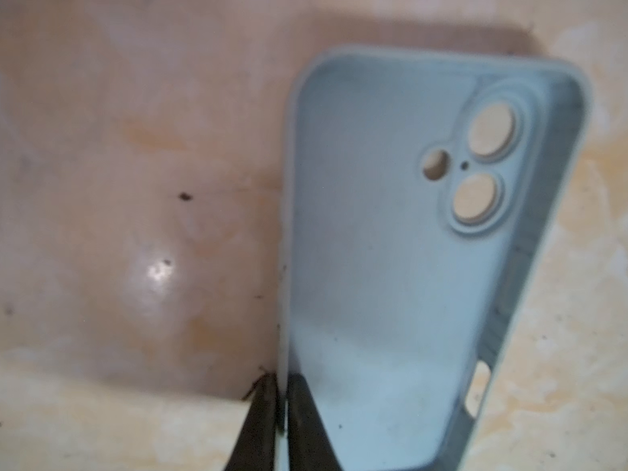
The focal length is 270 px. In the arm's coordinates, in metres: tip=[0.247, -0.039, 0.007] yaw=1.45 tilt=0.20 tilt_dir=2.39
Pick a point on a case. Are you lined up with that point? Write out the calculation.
Case: pixel (392, 250)
Spot straight below the gripper: (279, 385)
Gap right in the image ≈ 0.036 m
Gap up in the image ≈ 0.048 m
Image right, in the arm's axes = (cos(yaw), sin(yaw)) = (cos(1.45), sin(1.45)) = (0.121, 0.993)
Image up, in the arm's axes = (-sin(yaw), cos(yaw)) = (-0.993, 0.121)
Move = gap right × image right + gap up × image up = 0.036 × (0.121, 0.993) + 0.048 × (-0.993, 0.121) = (-0.043, 0.042) m
New position = tip + move = (0.247, -0.039) + (-0.043, 0.042) = (0.204, 0.003) m
Length of the move = √((-0.043)² + 0.042²) = 0.060 m
Lined up (within 0.02 m)? 0.060 ≥ 0.02, so no
